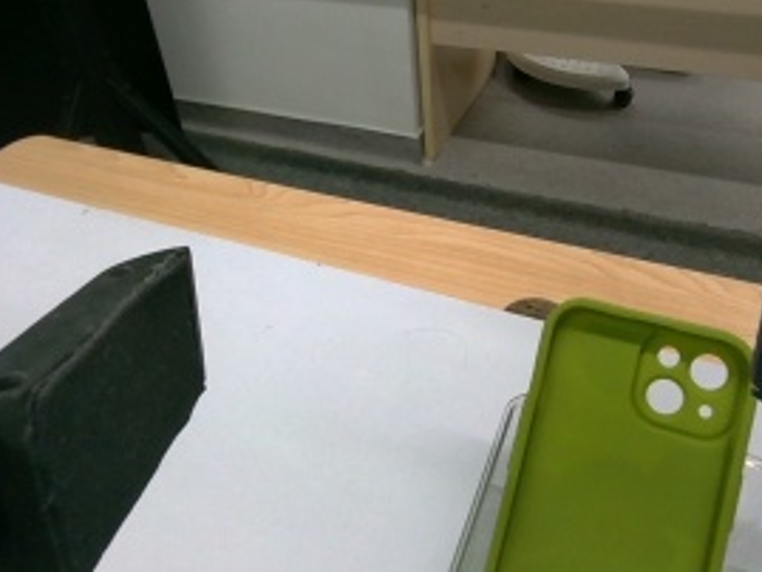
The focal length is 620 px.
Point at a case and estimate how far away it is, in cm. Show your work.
Location: (624, 445)
Edge pixels: (519, 430), (740, 481)
Span in the image = √((740 - 519)² + (481 - 430)²) = 227 px
Actual span ≈ 7.6 cm
Distance = focal length · actual span / span in the image = 620 · 7.6 / 227 = 20.8 cm
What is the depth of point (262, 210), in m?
0.50
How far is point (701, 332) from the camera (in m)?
0.22
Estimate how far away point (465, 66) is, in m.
1.75
